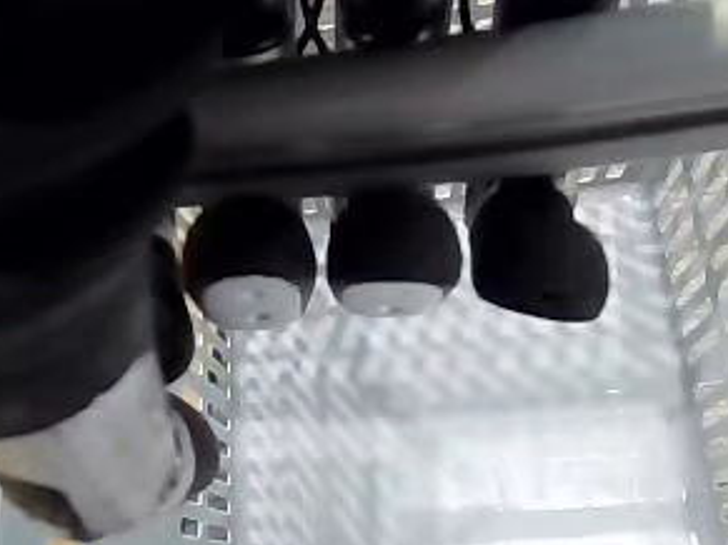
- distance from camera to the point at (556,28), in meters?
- 0.082m
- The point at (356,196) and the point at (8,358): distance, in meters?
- 0.051m
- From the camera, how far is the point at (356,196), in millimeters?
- 98mm
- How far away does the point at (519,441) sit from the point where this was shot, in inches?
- 13.9in
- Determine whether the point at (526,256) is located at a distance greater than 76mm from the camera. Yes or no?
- Yes
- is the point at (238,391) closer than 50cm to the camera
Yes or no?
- Yes
